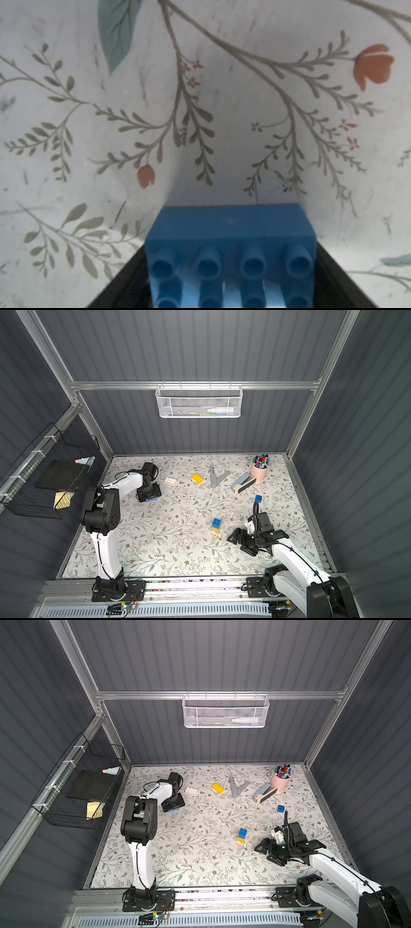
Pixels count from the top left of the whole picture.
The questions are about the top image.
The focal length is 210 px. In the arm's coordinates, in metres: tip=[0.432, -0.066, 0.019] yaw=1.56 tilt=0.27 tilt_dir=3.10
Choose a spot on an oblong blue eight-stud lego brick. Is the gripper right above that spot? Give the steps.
Oblong blue eight-stud lego brick: at (231, 232)
Going straight down, the gripper lands at: (230, 245)
Error right in the image ≈ 0.001 m
Error up in the image ≈ 0.017 m
Image right, in the arm's axes = (cos(yaw), sin(yaw)) = (cos(1.56), sin(1.56)) = (0.011, 1.000)
Image up, in the arm's axes = (-sin(yaw), cos(yaw)) = (-1.000, 0.011)
Move = error right × image right + error up × image up = 0.001 × (0.011, 1.000) + 0.017 × (-1.000, 0.011) = (-0.017, 0.001) m
New position = tip + move = (0.432, -0.066) + (-0.017, 0.001) = (0.415, -0.065) m
Distance to move = √((-0.017)² + 0.001²) = 0.017 m
Lined up (within 0.02 m)? 0.017 < 0.02, so yes
